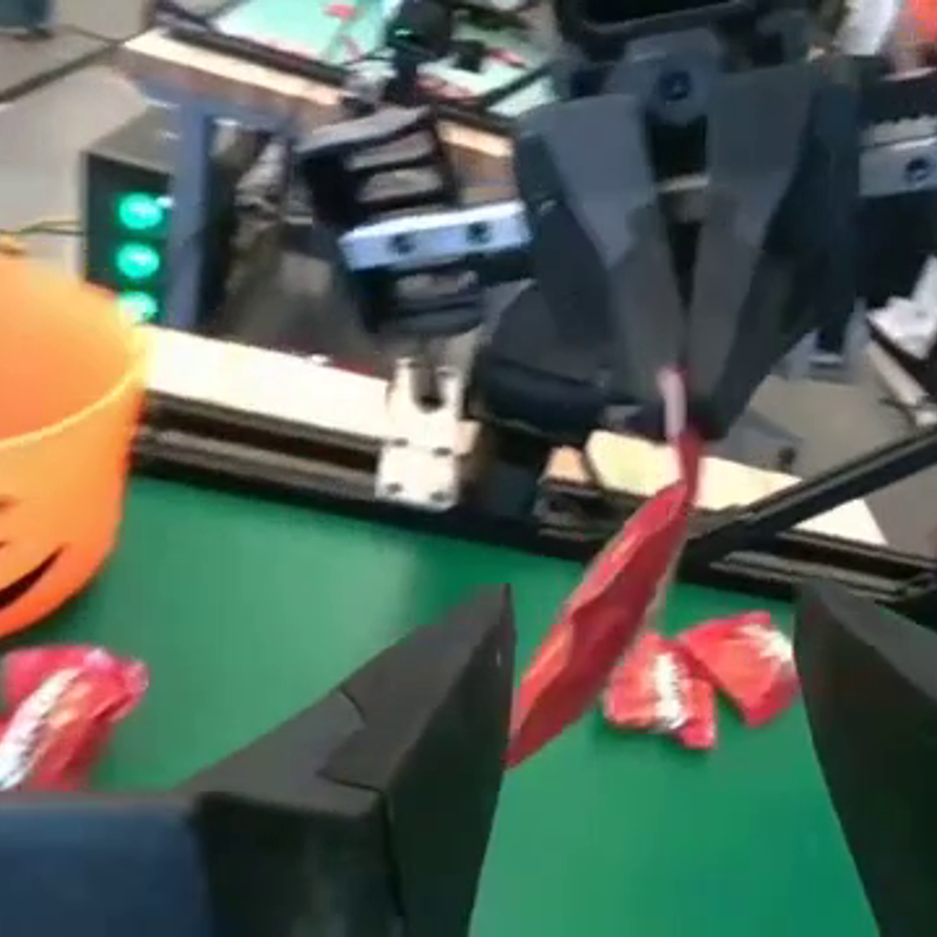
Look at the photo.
Tell me the distance from the camera to the glossy red candy packet at <662, 701>.
49.0 cm
